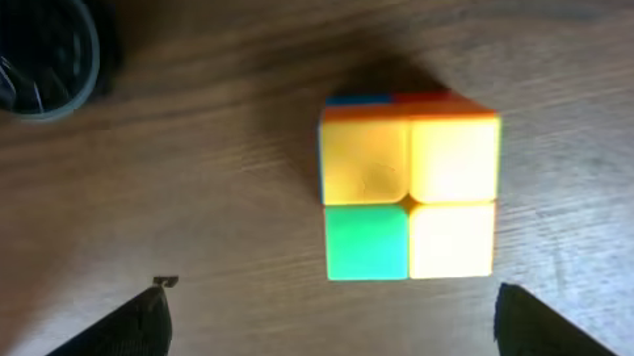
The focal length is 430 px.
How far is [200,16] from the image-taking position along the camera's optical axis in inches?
6.20

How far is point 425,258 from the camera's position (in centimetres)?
12.9

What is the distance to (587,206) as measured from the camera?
0.567 ft

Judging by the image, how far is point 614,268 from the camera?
0.181 m

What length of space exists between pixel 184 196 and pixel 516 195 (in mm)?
138

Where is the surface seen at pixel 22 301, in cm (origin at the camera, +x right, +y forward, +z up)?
(-13.8, 20.3, -5.8)

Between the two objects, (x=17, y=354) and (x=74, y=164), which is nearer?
(x=74, y=164)

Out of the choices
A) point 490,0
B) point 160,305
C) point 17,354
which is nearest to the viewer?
point 160,305

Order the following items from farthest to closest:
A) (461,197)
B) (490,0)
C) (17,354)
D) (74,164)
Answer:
(17,354) → (74,164) → (490,0) → (461,197)

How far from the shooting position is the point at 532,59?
0.156 m

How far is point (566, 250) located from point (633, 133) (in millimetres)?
54

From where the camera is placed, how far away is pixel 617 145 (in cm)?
16.4

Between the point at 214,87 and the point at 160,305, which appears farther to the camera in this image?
the point at 214,87

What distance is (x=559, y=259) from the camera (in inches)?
7.12

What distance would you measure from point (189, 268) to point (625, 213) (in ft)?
0.610

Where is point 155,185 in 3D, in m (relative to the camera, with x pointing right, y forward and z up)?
(-0.068, 0.181, -0.003)

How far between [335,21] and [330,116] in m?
0.051

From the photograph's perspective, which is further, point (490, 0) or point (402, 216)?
point (490, 0)

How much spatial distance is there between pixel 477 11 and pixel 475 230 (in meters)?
0.081

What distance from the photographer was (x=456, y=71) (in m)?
0.159

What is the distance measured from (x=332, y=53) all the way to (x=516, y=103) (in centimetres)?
7.3

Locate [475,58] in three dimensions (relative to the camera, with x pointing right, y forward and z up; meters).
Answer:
(0.060, 0.157, 0.045)

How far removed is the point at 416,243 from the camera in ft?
0.417
